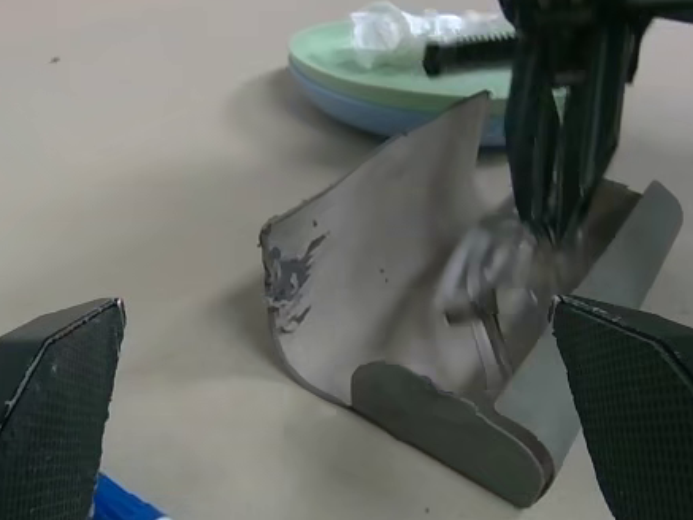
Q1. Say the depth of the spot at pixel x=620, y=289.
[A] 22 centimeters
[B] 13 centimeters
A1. A

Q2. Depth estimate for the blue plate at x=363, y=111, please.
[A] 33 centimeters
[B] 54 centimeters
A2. A

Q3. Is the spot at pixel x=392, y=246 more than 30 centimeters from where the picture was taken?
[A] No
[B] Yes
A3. A

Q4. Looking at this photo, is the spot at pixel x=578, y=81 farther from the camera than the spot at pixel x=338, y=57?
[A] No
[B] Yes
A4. A

